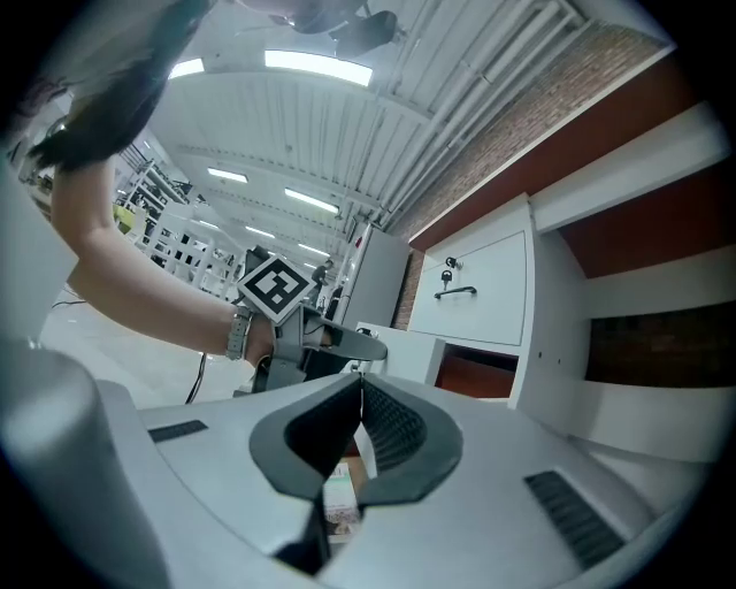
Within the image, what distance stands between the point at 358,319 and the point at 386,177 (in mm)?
2521

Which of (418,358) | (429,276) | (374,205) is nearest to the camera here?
(418,358)

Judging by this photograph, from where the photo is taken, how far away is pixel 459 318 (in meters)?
0.30

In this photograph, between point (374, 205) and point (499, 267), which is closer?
point (499, 267)

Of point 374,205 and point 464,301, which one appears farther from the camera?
point 374,205

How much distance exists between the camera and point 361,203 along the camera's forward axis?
328.4cm

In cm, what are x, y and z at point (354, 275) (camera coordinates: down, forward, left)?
(-13.3, 176.1, 9.9)

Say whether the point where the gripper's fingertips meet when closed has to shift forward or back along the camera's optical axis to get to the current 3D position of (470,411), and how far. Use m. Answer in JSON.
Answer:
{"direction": "back", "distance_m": 0.047}

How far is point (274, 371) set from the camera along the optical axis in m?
0.16

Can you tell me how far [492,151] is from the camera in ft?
3.29

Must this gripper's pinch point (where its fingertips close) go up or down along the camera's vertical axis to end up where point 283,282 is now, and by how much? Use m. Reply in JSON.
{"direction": "up", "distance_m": 0.060}

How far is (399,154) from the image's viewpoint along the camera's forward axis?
7.270 ft

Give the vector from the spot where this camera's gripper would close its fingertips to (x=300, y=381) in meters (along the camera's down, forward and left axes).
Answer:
(0.050, 0.067, 0.064)

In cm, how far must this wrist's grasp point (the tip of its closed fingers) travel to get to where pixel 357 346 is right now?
10.1

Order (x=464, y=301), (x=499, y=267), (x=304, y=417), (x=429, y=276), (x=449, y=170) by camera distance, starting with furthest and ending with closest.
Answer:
(x=449, y=170) → (x=429, y=276) → (x=464, y=301) → (x=499, y=267) → (x=304, y=417)

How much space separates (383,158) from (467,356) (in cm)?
302.2

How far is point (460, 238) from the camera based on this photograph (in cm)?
37.0

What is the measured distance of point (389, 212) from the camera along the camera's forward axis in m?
3.01

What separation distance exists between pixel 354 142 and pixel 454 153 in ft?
4.92

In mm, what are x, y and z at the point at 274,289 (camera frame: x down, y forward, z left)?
(1, 174, 97)

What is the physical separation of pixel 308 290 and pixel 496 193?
1.157 feet

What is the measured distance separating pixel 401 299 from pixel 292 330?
1796mm

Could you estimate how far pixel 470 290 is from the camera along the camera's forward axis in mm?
280

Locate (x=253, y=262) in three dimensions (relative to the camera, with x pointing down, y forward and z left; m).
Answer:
(-0.412, 2.494, 1.778)

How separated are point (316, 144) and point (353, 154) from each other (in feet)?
2.16

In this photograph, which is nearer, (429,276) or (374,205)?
(429,276)

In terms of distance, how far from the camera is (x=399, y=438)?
0.219 ft
